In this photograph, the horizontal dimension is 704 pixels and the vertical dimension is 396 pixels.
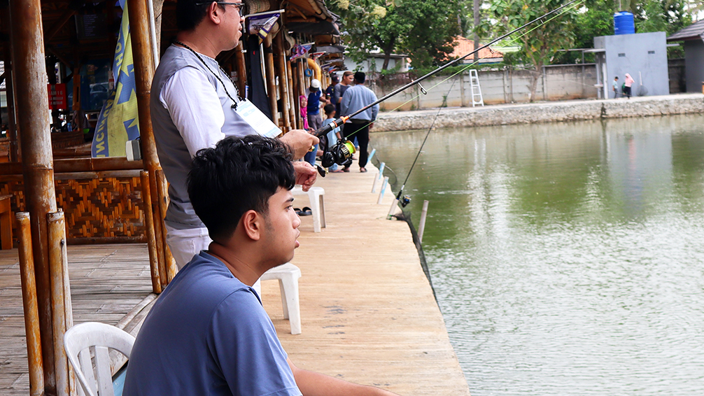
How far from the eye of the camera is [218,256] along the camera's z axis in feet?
6.99

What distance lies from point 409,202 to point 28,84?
9.30 m

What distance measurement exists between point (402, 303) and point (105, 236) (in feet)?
6.99

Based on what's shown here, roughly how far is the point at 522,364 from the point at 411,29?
110 feet

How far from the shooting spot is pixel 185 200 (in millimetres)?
3392

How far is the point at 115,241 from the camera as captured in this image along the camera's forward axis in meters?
6.89

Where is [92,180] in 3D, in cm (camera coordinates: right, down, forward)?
(-174, -12, 682)

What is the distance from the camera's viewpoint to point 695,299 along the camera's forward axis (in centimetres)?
824

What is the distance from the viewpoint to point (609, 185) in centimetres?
1588

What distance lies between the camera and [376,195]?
1249 centimetres

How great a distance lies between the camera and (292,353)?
16.7 feet

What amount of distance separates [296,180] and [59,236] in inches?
39.2

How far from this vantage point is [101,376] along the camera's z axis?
238cm

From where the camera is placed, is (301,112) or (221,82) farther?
(301,112)

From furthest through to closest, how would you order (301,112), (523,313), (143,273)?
(301,112) → (523,313) → (143,273)

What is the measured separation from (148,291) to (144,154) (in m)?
0.67

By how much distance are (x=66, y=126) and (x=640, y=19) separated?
30.1 meters

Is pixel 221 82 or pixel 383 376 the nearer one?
pixel 221 82

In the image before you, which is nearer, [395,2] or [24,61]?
[24,61]

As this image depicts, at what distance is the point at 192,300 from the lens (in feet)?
6.52

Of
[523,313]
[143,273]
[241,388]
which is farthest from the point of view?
[523,313]

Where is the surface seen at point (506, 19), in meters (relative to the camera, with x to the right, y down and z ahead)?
(5.26, -6.09, 35.82)

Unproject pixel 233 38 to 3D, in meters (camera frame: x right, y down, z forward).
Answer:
(-0.38, -0.51, 3.26)
